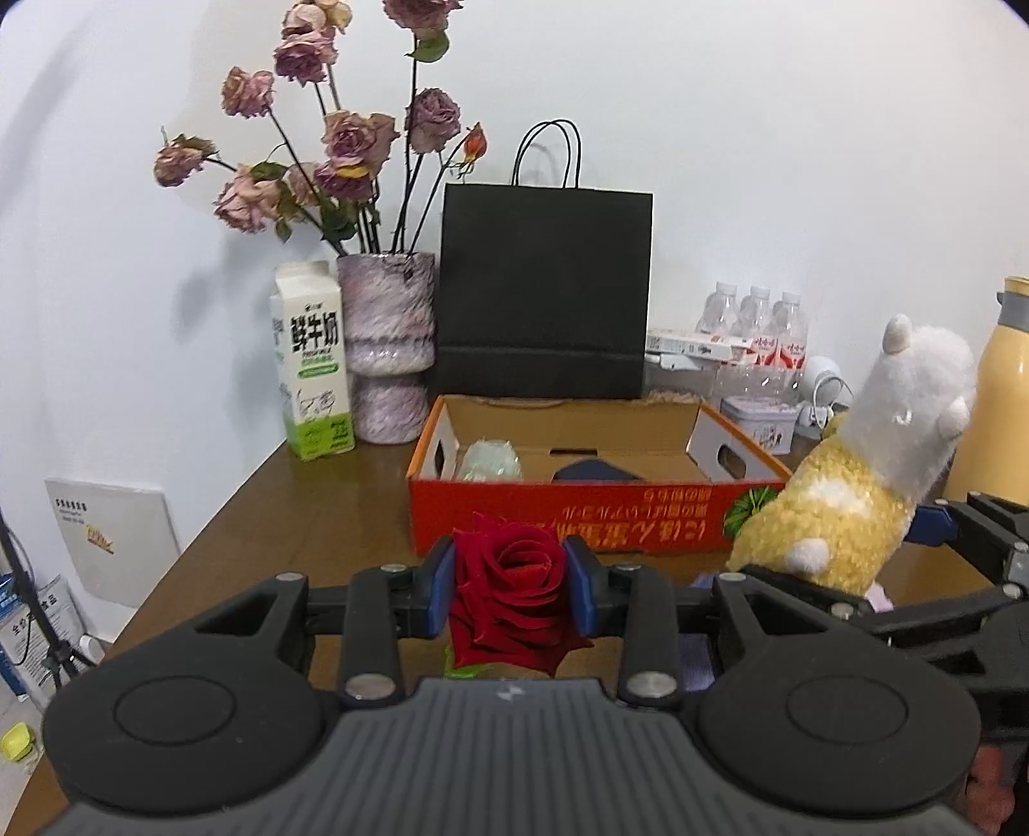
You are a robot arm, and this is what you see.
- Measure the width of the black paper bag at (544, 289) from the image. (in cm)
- ~25.2 centimeters.
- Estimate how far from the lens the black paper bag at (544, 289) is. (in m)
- ~0.552 meters.
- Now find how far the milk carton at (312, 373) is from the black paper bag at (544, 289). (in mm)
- ~288 millimeters.
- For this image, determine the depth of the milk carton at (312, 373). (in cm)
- ~52.1 centimeters.
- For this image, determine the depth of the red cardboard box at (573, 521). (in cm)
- ~36.6 centimeters.
